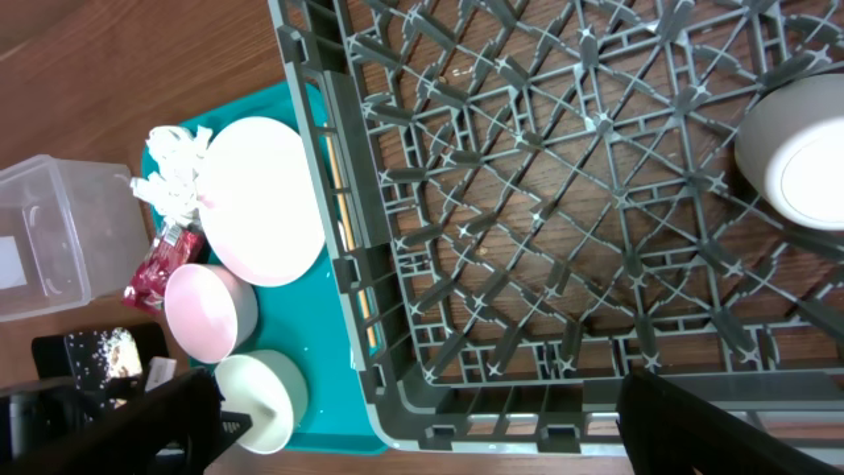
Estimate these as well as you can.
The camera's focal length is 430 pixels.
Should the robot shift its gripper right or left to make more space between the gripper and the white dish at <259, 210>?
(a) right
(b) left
a
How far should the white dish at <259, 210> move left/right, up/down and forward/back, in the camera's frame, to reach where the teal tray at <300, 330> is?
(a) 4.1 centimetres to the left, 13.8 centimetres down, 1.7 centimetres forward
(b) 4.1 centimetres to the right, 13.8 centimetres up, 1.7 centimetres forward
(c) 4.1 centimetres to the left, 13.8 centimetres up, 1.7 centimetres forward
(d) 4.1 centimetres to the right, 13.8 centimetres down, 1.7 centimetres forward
d
